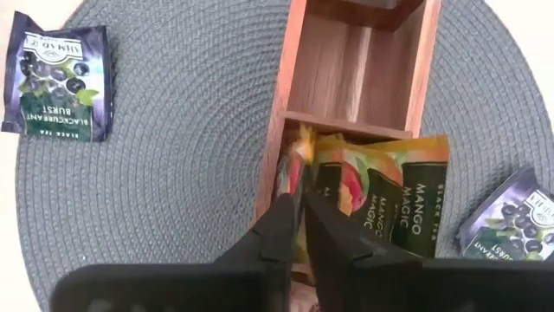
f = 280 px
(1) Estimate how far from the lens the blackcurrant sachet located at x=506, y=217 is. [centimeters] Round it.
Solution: about 19 centimeters
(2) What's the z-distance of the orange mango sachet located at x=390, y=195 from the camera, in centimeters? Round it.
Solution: about 13 centimeters
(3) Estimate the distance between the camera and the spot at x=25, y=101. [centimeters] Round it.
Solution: about 18 centimeters
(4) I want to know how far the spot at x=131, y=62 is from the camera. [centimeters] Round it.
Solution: about 19 centimeters
